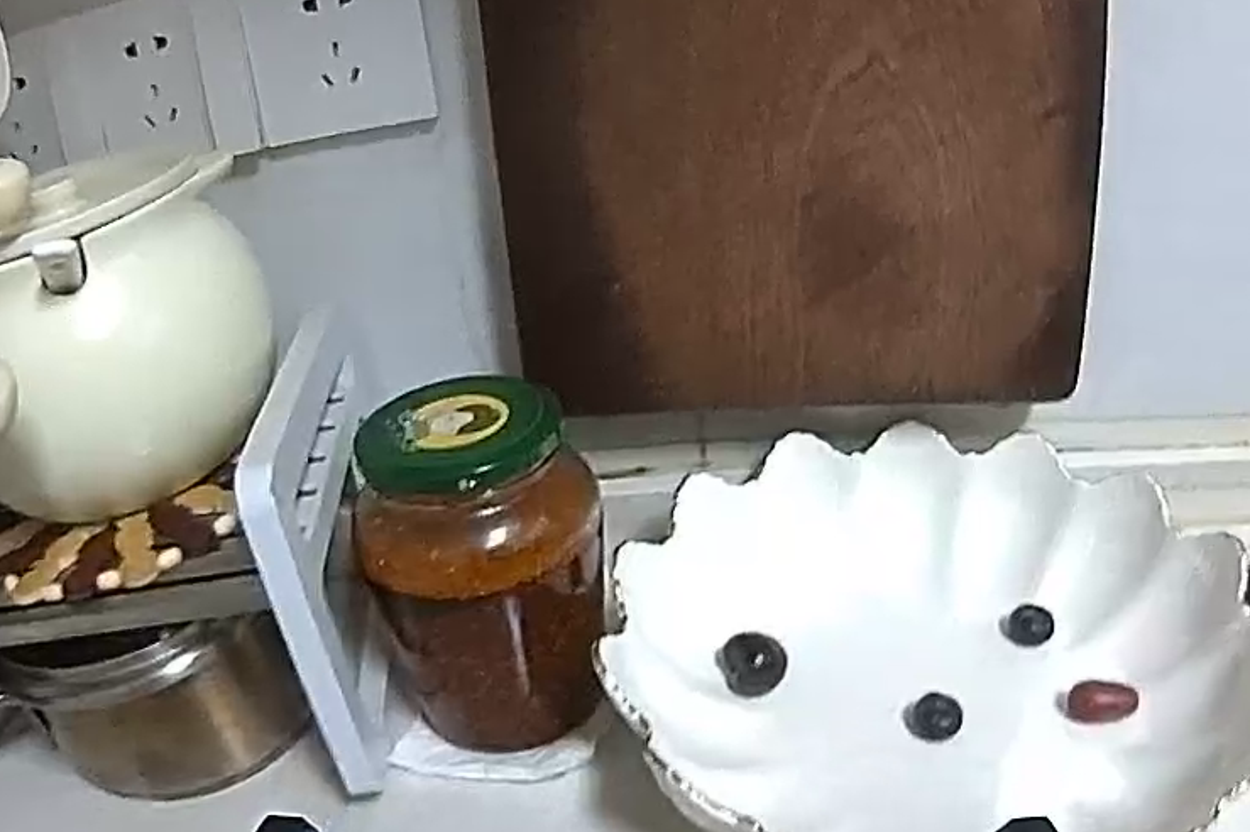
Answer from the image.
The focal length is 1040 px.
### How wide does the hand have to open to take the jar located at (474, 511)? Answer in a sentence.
The real-world width of the jar located at (474, 511) is close to 9.5cm.

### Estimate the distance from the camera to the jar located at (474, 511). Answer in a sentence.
In this image, the depth of the jar located at (474, 511) is roughly 38.0cm.

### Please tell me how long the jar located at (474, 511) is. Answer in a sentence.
From one end to the other, the jar located at (474, 511) is roughly 15.8cm.

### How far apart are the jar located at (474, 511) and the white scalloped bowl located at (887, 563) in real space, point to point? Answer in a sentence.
The actual distance between the jar located at (474, 511) and the white scalloped bowl located at (887, 563) is close to 22.2cm.

